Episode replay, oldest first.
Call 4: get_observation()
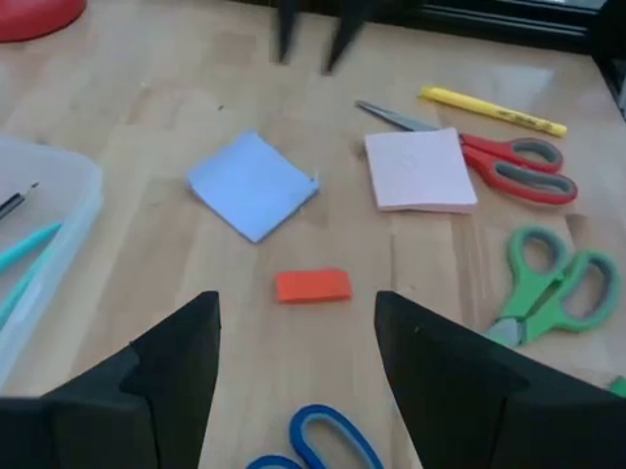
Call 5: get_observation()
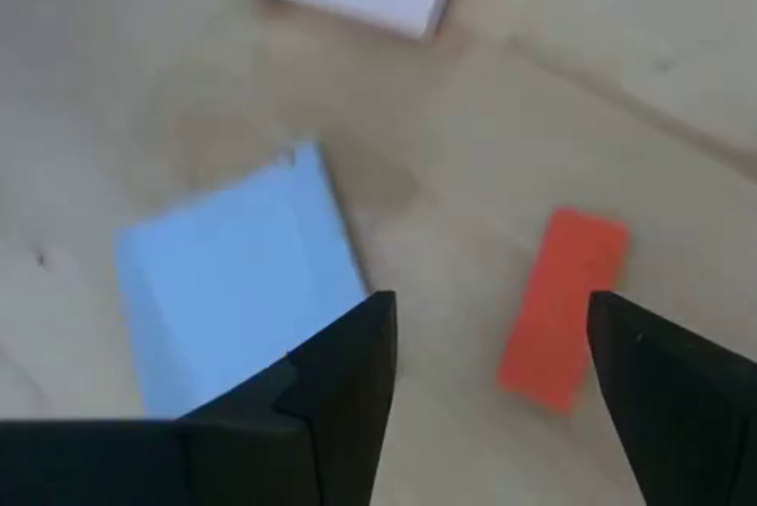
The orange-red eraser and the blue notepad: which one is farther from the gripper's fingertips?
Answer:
The blue notepad.
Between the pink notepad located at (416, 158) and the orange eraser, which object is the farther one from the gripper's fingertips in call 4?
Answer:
The pink notepad.
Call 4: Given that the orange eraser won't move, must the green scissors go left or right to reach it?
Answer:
Left.
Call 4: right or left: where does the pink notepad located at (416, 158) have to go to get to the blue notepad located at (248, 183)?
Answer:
Left.
